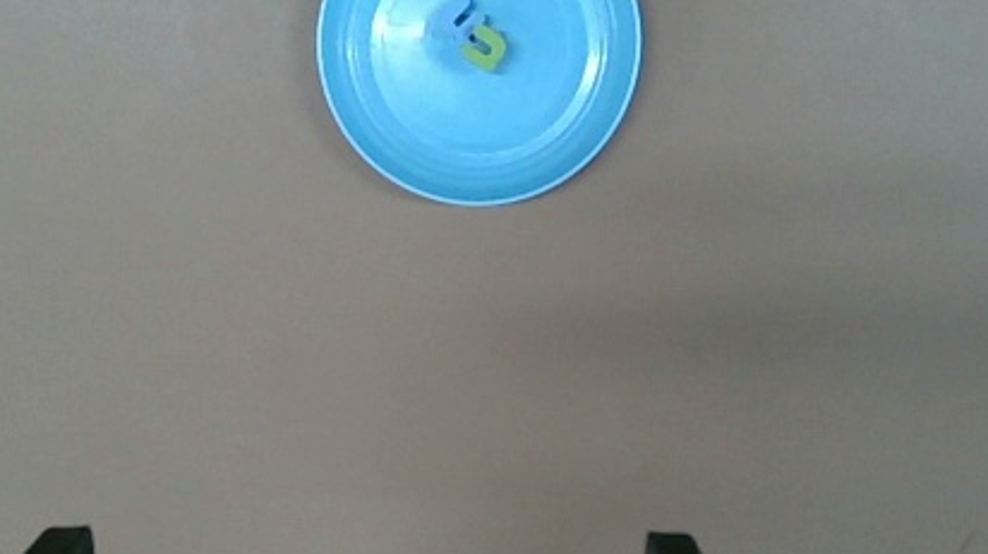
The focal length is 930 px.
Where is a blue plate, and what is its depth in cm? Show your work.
Location: (480, 37)
Opposite edges: (317, 41), (639, 41)
Apparent size = 639 - 317 = 322 px
Real size: about 20.0 cm
Depth = focal length * real size / apparent size = 930 * 20.0 / 322 = 57.8 cm
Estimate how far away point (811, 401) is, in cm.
63.3
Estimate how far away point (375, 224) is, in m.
0.622
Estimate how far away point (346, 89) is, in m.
0.590
